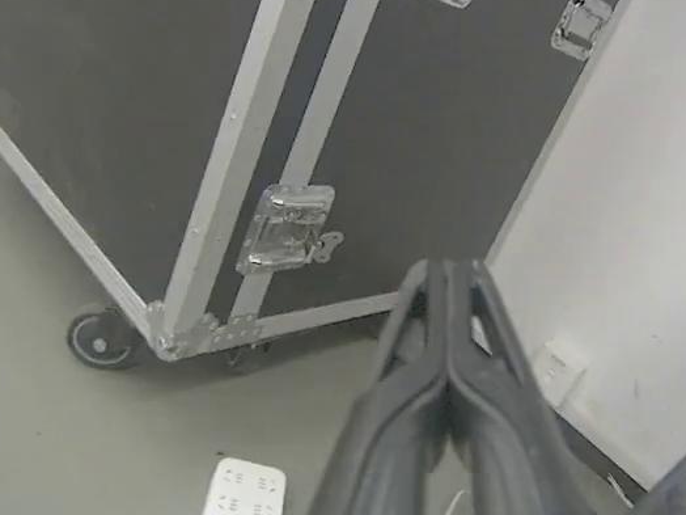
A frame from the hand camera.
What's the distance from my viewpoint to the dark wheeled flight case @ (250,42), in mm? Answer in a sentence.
Measured from the camera, the dark wheeled flight case @ (250,42) is 683 millimetres away.
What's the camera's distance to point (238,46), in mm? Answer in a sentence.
Point (238,46) lies at roughly 698 millimetres from the camera.
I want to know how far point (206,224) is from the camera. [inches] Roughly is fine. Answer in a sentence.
The distance from the camera to point (206,224) is 30 inches.
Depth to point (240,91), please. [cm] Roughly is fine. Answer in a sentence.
The distance from the camera to point (240,91) is 70 centimetres.
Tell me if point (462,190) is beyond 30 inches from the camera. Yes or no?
Yes.
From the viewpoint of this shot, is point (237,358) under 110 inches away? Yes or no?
Yes.
